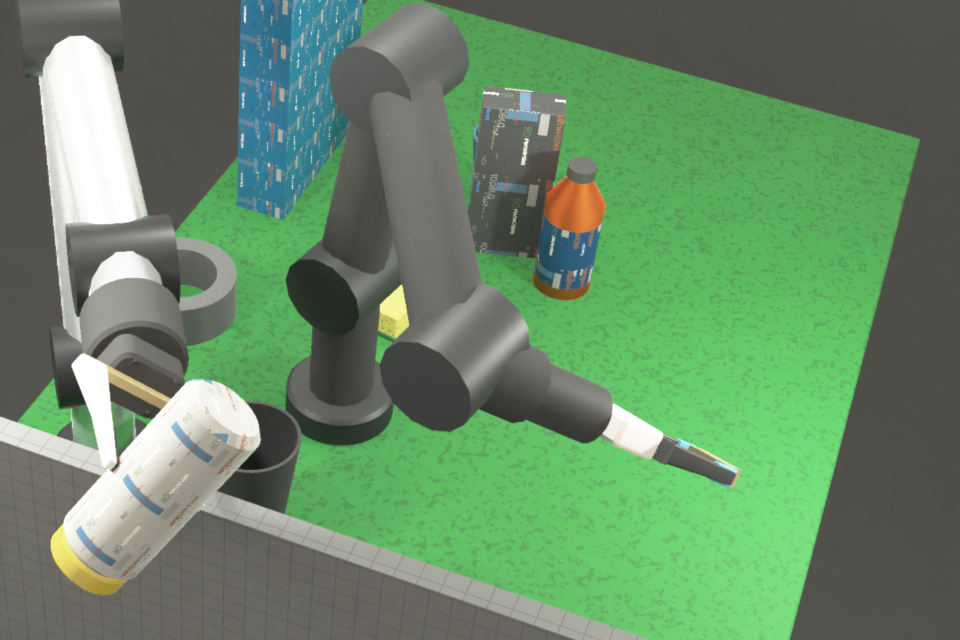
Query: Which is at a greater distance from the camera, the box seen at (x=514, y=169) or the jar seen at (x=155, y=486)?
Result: the box
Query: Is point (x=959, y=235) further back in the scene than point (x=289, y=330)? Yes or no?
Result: yes
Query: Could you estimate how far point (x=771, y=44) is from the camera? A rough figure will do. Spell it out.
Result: three hundred seventy-six centimetres
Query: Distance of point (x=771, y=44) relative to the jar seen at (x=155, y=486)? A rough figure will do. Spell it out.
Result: two hundred ninety-three centimetres
